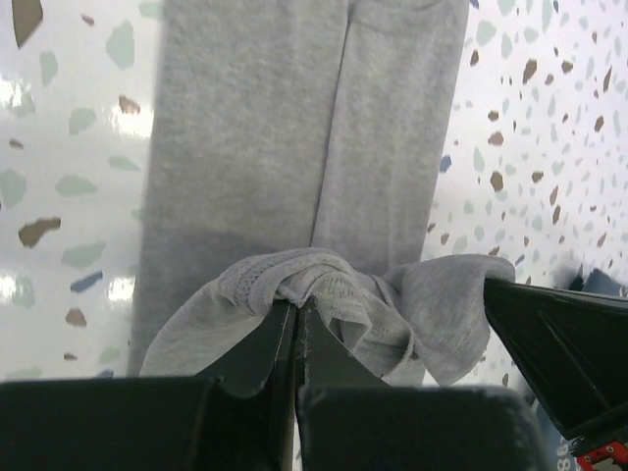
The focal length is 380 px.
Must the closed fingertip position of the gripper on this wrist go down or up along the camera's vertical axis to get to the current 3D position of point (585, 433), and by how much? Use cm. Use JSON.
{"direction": "down", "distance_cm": 5.8}

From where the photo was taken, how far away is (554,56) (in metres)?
0.353

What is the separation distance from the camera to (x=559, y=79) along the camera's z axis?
36.3cm

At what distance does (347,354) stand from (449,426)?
0.190 ft

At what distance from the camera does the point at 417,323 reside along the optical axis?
8.25 inches

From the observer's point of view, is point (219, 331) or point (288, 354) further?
point (219, 331)

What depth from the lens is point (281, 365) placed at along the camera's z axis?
0.081 m

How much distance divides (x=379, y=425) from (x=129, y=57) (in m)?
0.214

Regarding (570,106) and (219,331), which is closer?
(219,331)

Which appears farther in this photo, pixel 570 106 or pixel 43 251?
pixel 570 106

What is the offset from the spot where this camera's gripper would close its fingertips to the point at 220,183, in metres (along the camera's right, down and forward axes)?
(-0.050, -0.056, 0.075)

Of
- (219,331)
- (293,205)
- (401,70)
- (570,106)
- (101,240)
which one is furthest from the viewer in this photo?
(570,106)

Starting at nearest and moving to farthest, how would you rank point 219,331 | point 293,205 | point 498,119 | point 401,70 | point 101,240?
point 219,331
point 101,240
point 293,205
point 401,70
point 498,119

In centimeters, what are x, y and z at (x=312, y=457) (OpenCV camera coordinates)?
(-0.1, 1.7, 3.0)

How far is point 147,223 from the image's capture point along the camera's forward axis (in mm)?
208

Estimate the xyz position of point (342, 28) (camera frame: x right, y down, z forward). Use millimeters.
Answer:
(14, -133, 242)

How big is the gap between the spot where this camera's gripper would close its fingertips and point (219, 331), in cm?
5.3

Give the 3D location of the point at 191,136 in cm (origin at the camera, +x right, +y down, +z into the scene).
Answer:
(-7.1, -5.6, 21.0)

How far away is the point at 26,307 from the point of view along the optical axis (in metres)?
0.188

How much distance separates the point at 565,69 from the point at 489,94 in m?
0.112

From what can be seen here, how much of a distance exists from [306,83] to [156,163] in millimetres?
103

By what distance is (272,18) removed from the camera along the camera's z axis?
0.219 metres

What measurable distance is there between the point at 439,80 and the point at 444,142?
47mm

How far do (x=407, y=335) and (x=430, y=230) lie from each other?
132 millimetres

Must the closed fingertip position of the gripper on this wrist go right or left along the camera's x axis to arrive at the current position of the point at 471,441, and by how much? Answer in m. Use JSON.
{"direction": "right", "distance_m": 0.020}

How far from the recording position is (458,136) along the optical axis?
31.1 cm

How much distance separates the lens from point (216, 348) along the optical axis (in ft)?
0.602
